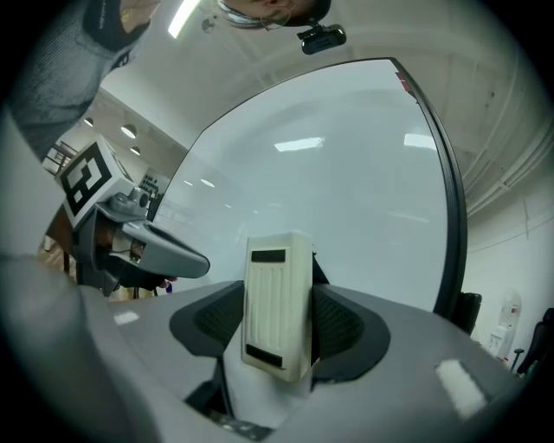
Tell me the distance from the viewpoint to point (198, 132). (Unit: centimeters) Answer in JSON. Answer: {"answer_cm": 237.5}
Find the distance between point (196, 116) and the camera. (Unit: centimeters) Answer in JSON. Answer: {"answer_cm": 219.0}
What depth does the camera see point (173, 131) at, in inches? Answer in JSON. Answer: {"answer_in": 76.7}
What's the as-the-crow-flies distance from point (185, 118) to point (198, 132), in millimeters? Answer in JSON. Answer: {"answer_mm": 446}
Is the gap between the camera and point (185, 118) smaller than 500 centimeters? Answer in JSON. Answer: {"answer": true}
